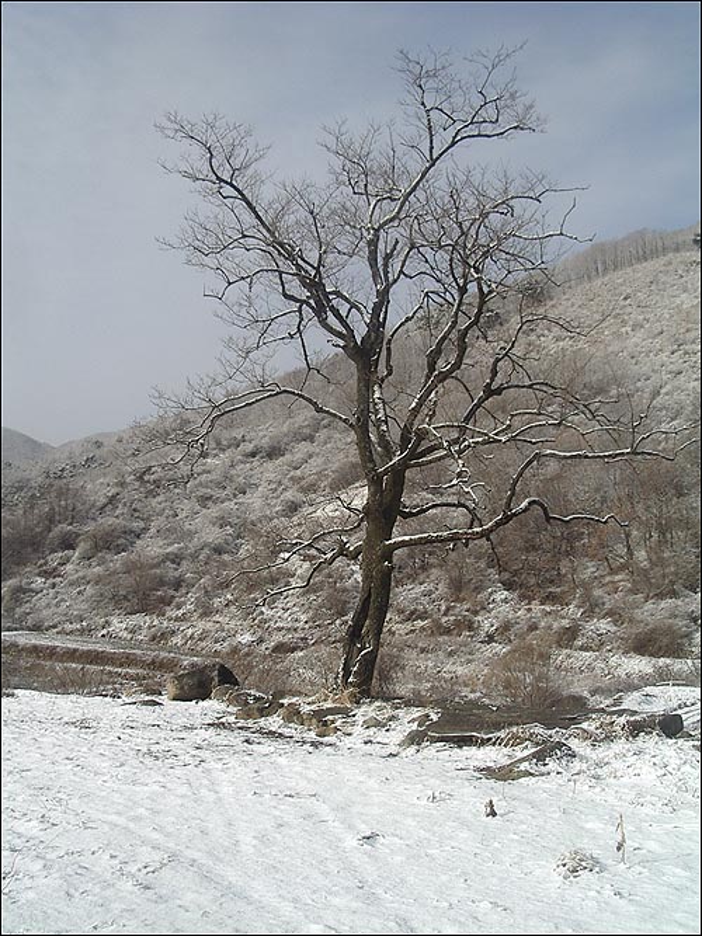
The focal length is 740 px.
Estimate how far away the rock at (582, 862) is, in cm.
405.9
